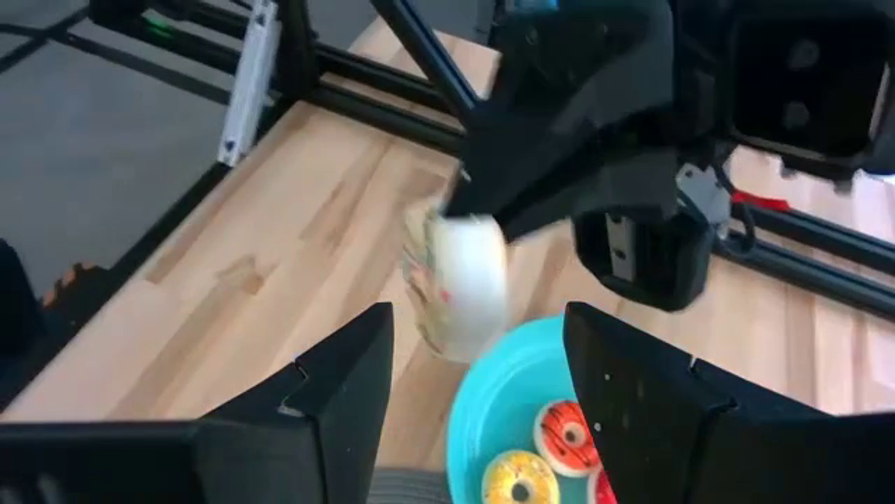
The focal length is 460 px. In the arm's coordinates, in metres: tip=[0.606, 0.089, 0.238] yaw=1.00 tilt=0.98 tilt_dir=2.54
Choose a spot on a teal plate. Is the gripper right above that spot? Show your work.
Teal plate: at (498, 406)
Going straight down, the gripper lands at: (488, 326)
Offset right in the image: about 0.038 m
Offset up in the image: about 0.048 m (as if seen from straight overhead; perspective puts the point's pixel below the landing spot)
Image right, in the arm's axes = (cos(yaw), sin(yaw)) = (cos(1.00), sin(1.00)) = (0.540, 0.841)
Image up, in the arm's axes = (-sin(yaw), cos(yaw)) = (-0.841, 0.540)
Move = offset right * image right + offset up * image up = 0.038 * (0.540, 0.841) + 0.048 * (-0.841, 0.540) = (-0.020, 0.058) m
Target = tip + move = (0.606, 0.089) + (-0.020, 0.058) = (0.586, 0.147) m
Distance to move = sqrt((-0.020)^2 + 0.058^2) = 0.061 m
Lined up (within 0.02 m)? 0.061 >= 0.02, so no
